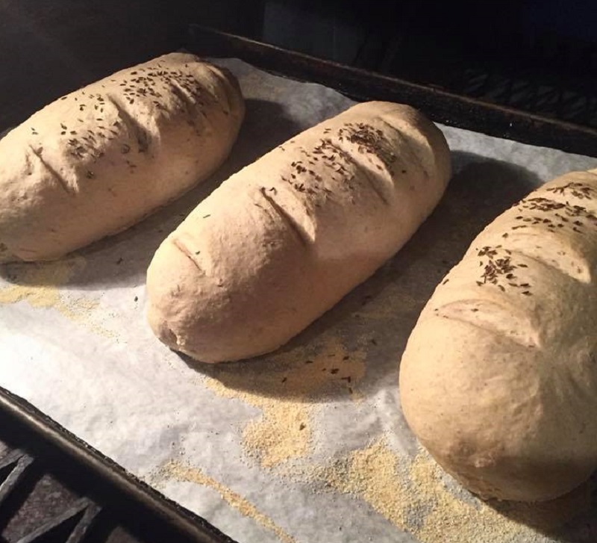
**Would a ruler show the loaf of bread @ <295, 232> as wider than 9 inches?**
no

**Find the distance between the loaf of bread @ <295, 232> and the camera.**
28.8 inches

